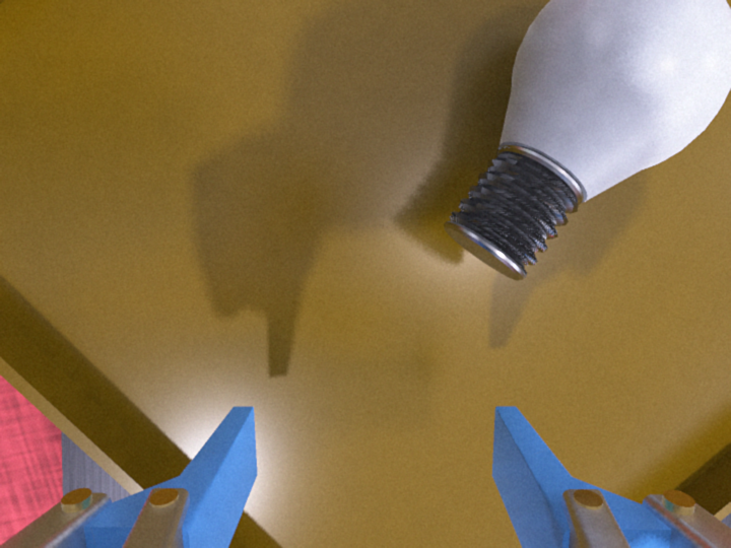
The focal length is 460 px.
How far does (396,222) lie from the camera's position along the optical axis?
14.3 centimetres

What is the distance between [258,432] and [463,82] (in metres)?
0.126

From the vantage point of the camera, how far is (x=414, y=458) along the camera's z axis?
15.6cm

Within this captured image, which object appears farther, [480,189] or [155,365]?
[155,365]

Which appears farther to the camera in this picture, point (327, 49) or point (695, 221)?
point (695, 221)

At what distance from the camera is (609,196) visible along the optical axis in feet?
0.493

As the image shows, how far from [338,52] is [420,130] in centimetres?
3.3

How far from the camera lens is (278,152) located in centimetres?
13.6

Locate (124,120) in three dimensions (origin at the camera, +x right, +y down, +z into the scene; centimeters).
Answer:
(-6.8, -4.3, 13.0)

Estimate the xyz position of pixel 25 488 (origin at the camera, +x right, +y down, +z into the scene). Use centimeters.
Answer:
(-10.7, 6.8, 14.7)

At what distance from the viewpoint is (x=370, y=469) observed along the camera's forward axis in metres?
0.154

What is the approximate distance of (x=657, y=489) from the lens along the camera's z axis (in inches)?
6.65

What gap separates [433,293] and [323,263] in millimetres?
36

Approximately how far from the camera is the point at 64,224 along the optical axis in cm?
13.2

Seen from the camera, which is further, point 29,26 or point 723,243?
point 723,243

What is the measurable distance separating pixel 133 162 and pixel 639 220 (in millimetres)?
158

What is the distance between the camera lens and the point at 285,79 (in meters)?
0.134
